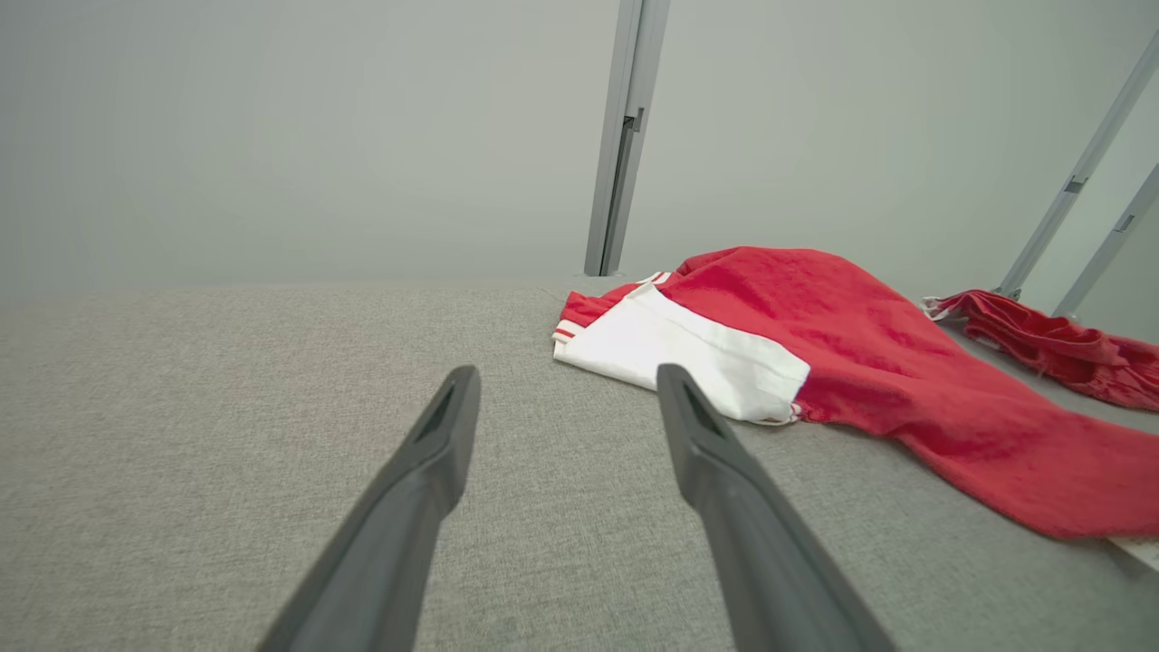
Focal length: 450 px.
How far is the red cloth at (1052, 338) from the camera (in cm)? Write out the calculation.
Actual size ~ 4.8 cm
Edge pixels: (1042, 372), (1060, 317)
Apparent size = sqrt((1060 - 1042)**2 + (372 - 317)**2) = 58 px
Depth = focal length * actual size / apparent size = 450 * 4.8 / 58 = 37.2 cm
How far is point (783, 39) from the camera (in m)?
0.630
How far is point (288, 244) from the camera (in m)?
0.606
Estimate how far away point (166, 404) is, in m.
0.228
